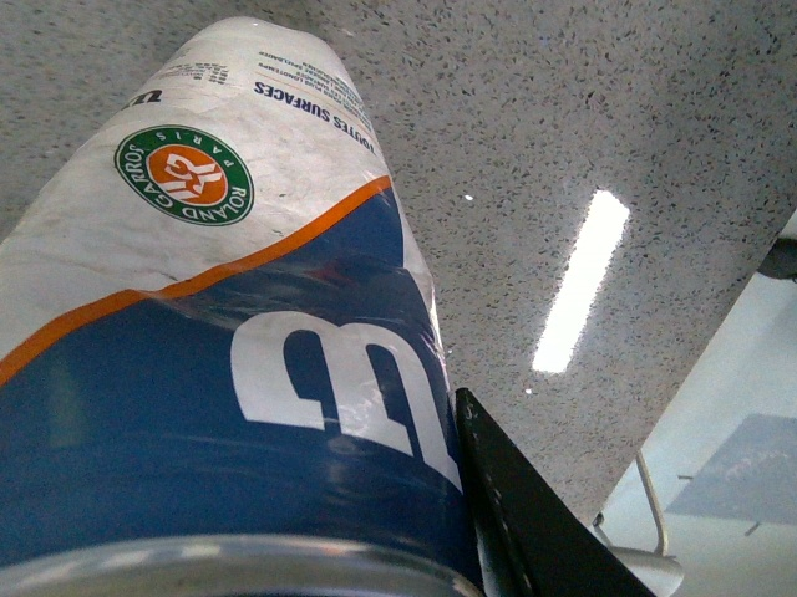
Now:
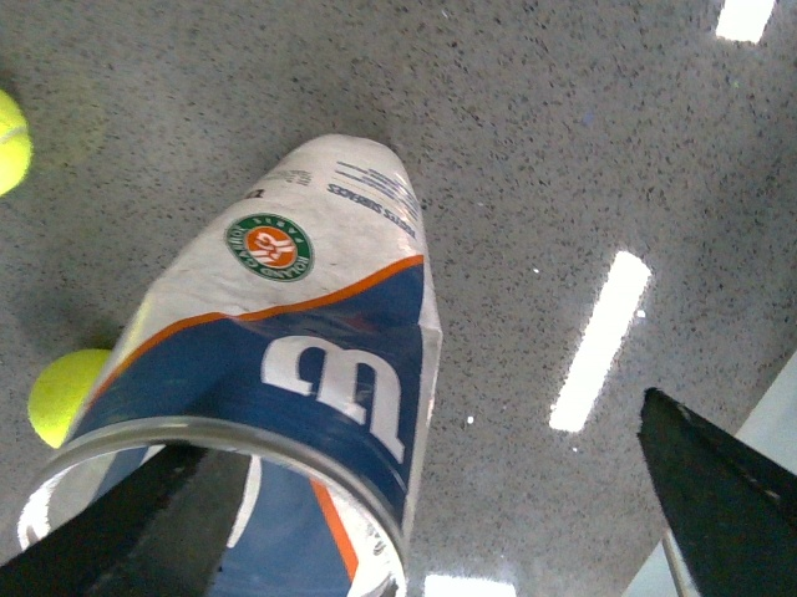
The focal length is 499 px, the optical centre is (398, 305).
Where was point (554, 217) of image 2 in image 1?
[483, 133]
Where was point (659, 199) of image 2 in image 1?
[600, 106]
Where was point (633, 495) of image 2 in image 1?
[591, 434]
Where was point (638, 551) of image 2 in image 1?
[600, 488]
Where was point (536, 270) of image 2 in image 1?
[468, 197]
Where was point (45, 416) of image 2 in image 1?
out of view
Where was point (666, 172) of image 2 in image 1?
[607, 72]
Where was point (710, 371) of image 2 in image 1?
[665, 300]
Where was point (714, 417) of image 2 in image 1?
[671, 348]
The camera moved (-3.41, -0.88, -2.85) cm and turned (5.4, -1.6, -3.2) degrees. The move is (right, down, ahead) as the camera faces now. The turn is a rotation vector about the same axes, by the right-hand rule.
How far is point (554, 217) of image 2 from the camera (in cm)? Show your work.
Match in image 1: (483, 133)
Lens distortion: small
With the camera's turn undone = (483, 133) rotated by (-5.4, 1.6, 3.2) degrees = (503, 189)
Shift in x = 503 - 554 = -51 px
Pixels from centre = 503 - 398 = 105 px
Depth = (focal length * move right - pixels from centre * move ahead) / shift = (499 * (-3.41) - 105 * (-2.85)) / (-51) = (-1701.59 - (-299.25)) / (-51) = -1402.34 / (-51) = 27.5 cm
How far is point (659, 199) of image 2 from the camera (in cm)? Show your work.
Match in image 1: (600, 106)
Lens distortion: small
With the camera's turn undone = (600, 106) rotated by (-5.4, 1.6, 3.2) degrees = (619, 168)
Shift in x = 619 - 659 = -40 px
Pixels from centre = 619 - 398 = 221 px
Depth = (focal length * move right - pixels from centre * move ahead) / shift = (499 * (-3.41) - 221 * (-2.85)) / (-40) = (-1701.59 - (-629.85)) / (-40) = -1071.74 / (-40) = 26.8 cm
